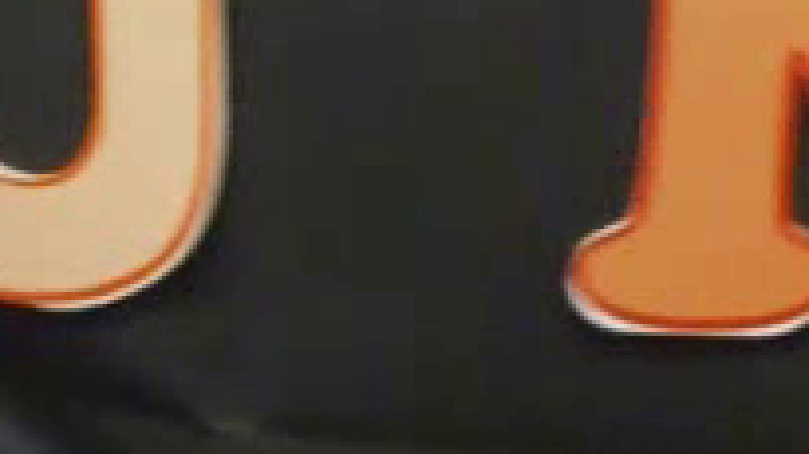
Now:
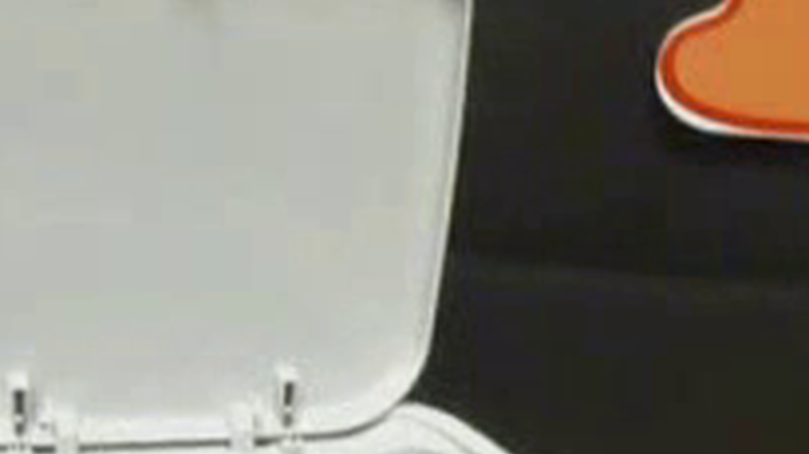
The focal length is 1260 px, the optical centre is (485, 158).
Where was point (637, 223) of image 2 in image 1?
[566, 412]
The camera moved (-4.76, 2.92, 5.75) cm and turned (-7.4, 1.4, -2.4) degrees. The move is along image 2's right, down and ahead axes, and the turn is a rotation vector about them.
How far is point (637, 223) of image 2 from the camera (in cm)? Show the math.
In image 1: (566, 412)
Lens distortion: too large to triangulate
Depth ≈ 55.8 cm
